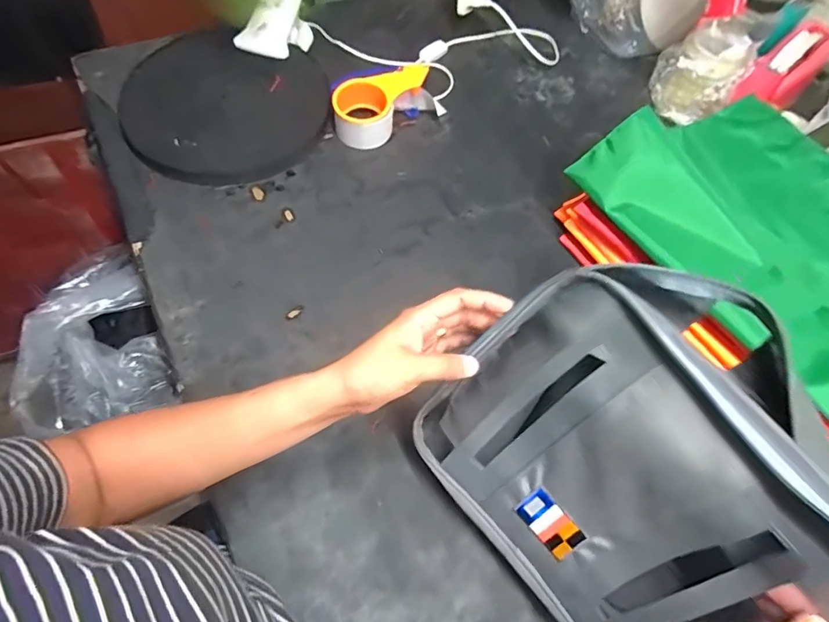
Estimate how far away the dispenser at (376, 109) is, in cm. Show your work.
Edges: (336, 87), (420, 87)
Physical span ≈ 12.0 cm
Apparent span = 420 − 336 = 84 px
Focal length ≈ 450 px
Depth = focal length × physical span ÷ apparent span = 450 × 12.0 ÷ 84 = 64.3 cm
